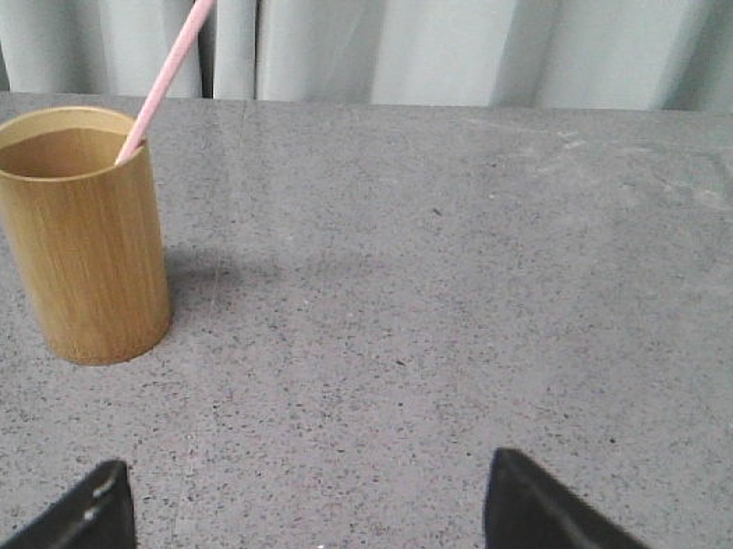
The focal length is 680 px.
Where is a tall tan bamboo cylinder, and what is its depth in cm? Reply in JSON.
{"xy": [78, 212], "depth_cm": 33.7}
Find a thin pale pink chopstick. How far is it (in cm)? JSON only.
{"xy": [170, 70], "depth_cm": 33.0}
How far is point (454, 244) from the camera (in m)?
0.517
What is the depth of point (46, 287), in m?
0.372
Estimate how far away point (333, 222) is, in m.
0.534
